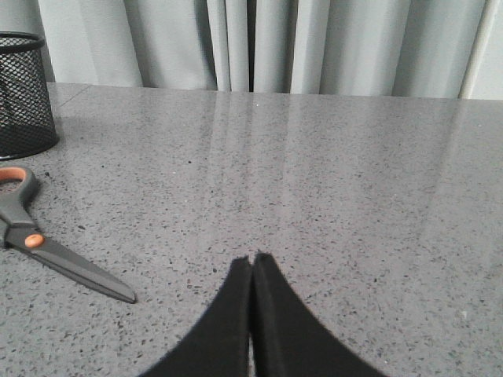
the scissors at (55, 254) horizontal offset from tool tip - left 0.116 m
the scissors at (55, 254) forward offset from the fingertips along the gripper's pointing direction - 0.101 m
required end effector move to reach the bin at (23, 94) - left 0.198 m, up 0.022 m, forward 0.248 m
